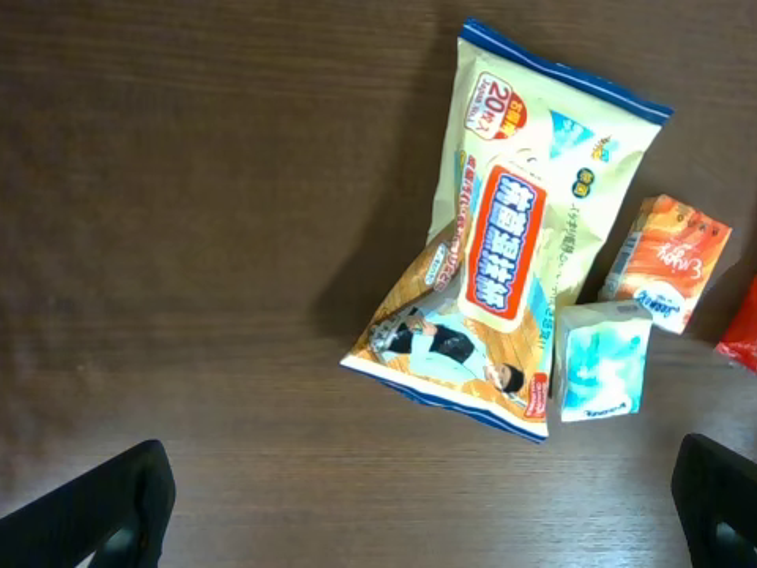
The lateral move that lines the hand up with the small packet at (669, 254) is 15.1 centimetres right.
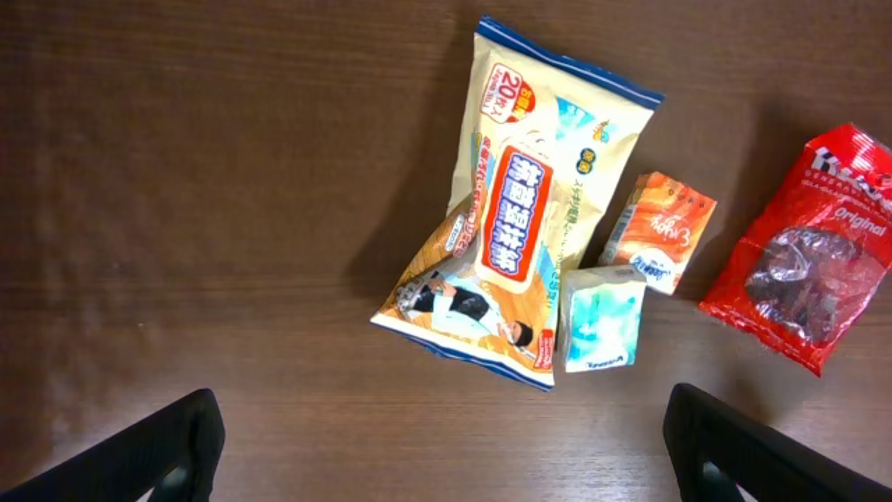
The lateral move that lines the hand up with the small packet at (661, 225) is 15.1 centimetres right.
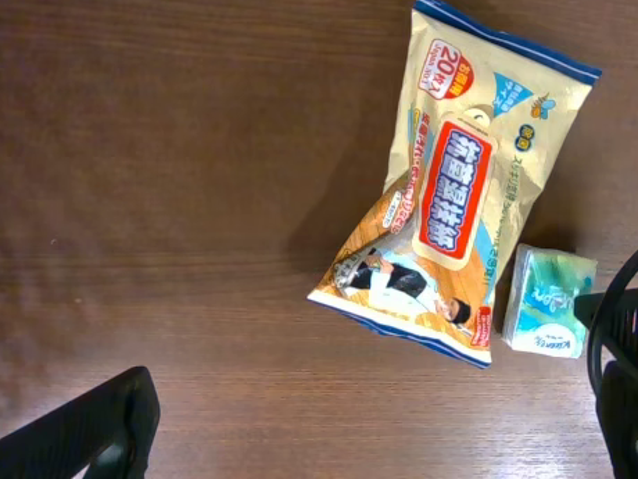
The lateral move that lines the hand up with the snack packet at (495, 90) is 7.7 centimetres right.
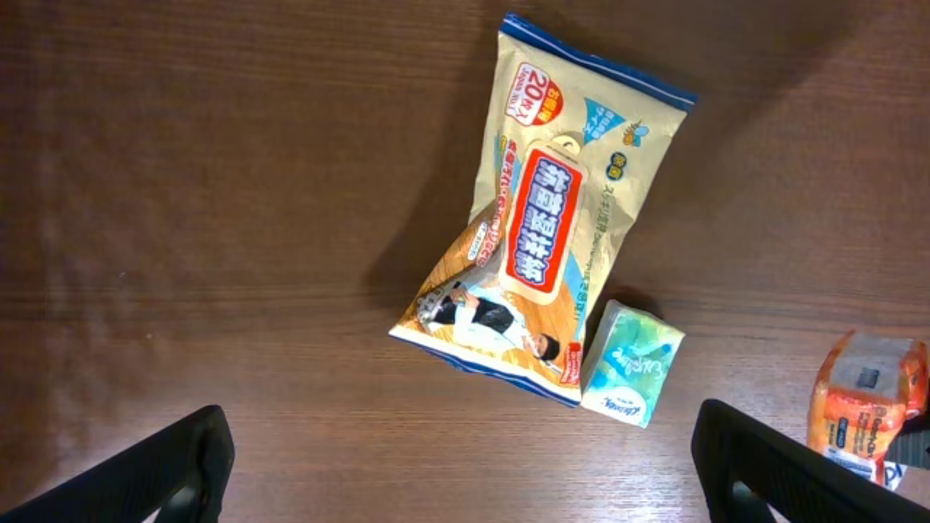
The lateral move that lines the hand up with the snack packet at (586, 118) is 7.7 centimetres right.
